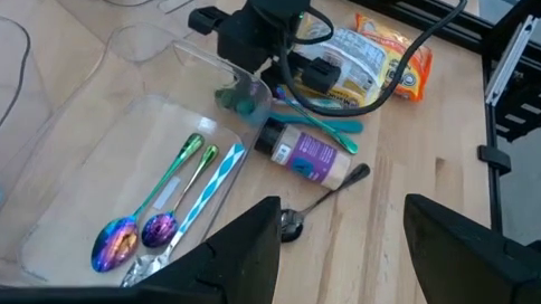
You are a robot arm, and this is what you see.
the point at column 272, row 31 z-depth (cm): 33.6
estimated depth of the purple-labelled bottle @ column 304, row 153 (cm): 41.4
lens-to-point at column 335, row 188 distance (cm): 42.8
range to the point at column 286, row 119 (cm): 47.4
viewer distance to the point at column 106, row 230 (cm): 36.9
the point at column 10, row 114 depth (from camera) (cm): 41.3
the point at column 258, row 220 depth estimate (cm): 8.7
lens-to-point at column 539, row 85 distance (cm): 63.9
